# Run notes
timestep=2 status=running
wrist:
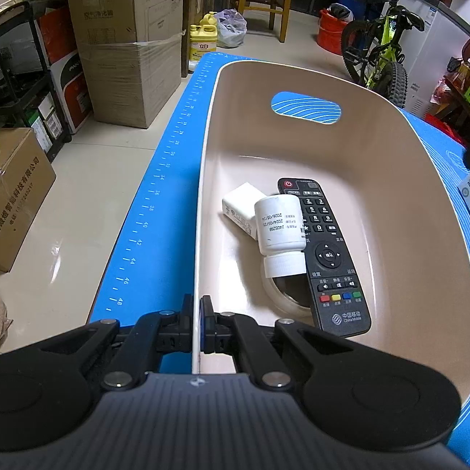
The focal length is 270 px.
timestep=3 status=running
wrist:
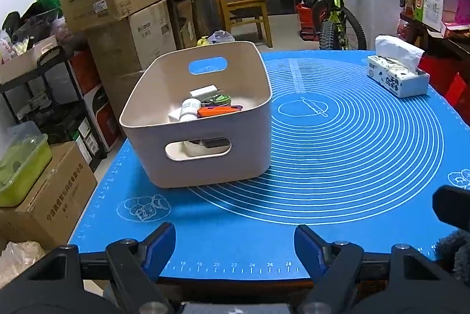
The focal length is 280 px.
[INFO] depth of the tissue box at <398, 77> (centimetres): 48.9
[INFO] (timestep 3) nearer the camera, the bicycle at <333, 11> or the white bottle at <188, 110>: white bottle
